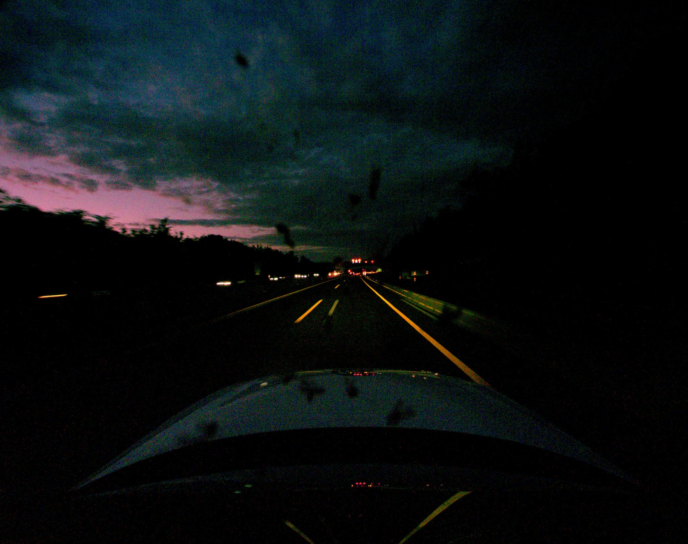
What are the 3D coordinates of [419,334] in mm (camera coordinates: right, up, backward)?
(1766, -1580, -6423)

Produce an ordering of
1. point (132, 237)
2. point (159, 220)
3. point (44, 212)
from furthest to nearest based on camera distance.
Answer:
point (159, 220) → point (132, 237) → point (44, 212)

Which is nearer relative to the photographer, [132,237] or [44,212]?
[44,212]

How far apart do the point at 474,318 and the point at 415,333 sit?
1427 mm

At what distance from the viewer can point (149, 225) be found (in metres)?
59.2

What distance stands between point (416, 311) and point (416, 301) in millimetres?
2005

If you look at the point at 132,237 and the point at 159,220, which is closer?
the point at 132,237

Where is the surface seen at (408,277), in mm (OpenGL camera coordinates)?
(8529, -937, -36906)

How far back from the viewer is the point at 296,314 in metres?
9.33

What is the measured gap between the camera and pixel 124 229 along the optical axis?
51.1 metres

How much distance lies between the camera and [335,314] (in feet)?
30.5

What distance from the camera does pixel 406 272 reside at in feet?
121

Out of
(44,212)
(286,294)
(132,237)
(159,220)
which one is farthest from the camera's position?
(159,220)

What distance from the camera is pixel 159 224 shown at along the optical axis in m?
62.0

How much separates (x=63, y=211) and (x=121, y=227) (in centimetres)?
848

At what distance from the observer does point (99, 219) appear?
1735 inches

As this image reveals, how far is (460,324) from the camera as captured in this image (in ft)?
22.1

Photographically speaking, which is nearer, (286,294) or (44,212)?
(286,294)

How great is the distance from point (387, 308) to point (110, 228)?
52.8 metres

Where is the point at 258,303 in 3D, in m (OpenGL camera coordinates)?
(-4.59, -1.64, -13.14)

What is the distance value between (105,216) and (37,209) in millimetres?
8616

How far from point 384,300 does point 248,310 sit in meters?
6.72

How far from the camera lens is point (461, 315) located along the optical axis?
22.4 feet
